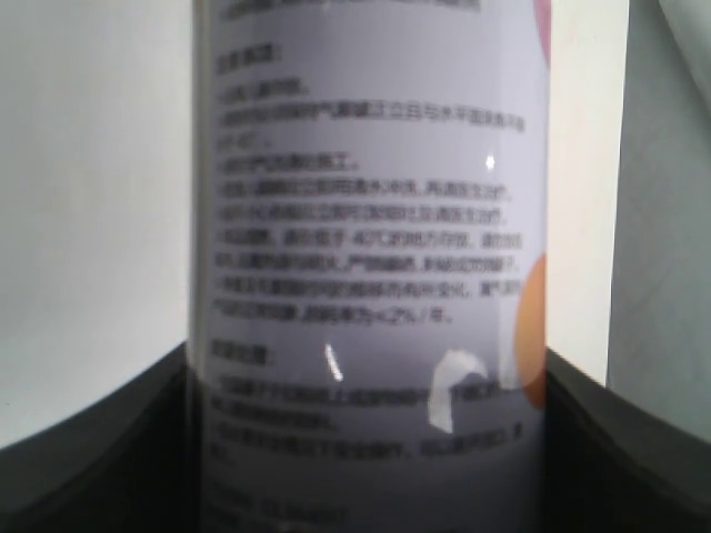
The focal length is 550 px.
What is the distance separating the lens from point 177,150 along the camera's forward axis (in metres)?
0.204

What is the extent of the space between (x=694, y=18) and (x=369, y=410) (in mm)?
749

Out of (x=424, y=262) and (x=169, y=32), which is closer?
(x=424, y=262)

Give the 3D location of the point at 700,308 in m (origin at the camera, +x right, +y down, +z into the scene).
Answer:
(0.408, 0.075, 0.652)

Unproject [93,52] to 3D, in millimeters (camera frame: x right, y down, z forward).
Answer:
(-86, -64, 183)

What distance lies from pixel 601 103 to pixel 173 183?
0.369m

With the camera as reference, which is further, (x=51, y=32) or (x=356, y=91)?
(x=51, y=32)

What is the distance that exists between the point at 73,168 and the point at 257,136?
13.2 cm

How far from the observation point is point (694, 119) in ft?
2.131

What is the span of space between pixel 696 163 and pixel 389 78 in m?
0.706

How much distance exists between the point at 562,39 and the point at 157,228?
13.05 inches

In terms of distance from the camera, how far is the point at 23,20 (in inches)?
6.64

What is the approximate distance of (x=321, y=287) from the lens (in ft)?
0.233

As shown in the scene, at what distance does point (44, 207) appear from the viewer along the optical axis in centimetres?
17.5

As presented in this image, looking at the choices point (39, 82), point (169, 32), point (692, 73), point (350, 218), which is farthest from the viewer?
point (692, 73)

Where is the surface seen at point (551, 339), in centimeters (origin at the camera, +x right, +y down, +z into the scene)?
(14.7, 7.1, 41.1)

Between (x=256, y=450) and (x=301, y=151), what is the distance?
0.134ft

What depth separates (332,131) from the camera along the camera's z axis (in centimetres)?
7.1

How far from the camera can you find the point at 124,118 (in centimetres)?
19.1

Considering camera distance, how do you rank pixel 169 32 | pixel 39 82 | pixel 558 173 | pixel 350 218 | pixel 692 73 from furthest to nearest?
1. pixel 692 73
2. pixel 558 173
3. pixel 169 32
4. pixel 39 82
5. pixel 350 218

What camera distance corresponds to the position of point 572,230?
0.425 meters

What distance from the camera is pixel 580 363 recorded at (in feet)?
1.444

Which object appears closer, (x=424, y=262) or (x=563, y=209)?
(x=424, y=262)
